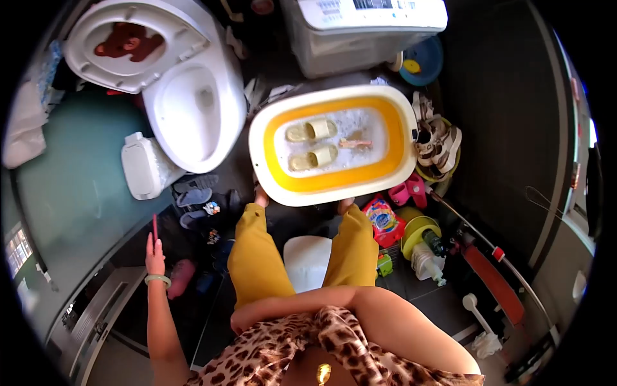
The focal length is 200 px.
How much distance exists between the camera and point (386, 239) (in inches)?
39.12

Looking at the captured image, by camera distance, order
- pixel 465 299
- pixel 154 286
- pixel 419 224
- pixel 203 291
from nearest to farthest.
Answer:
1. pixel 154 286
2. pixel 465 299
3. pixel 419 224
4. pixel 203 291

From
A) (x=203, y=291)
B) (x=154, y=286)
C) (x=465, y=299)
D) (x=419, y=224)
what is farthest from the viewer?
(x=203, y=291)

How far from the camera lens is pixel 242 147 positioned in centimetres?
112.3

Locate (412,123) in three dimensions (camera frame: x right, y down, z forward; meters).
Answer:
(0.509, -0.312, 0.754)

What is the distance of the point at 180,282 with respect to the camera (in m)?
1.11

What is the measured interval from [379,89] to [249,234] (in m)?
0.79

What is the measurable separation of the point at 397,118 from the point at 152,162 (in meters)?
1.14

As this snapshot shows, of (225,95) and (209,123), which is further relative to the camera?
(209,123)

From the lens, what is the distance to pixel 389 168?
0.90 meters

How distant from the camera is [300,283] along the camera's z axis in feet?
3.58

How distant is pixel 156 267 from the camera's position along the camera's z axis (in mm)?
373

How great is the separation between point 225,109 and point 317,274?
0.94m

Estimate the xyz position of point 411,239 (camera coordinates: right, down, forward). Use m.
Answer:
(0.595, 0.257, 0.915)

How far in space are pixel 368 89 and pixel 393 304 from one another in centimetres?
80.1

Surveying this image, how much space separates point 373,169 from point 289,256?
639 millimetres

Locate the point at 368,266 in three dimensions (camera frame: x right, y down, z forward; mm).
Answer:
(219, 241, 581)

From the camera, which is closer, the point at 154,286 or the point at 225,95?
the point at 154,286

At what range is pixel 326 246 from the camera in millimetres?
988

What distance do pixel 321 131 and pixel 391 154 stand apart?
0.38m

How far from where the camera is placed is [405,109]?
0.73 metres

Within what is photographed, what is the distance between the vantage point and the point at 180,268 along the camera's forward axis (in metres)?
1.21
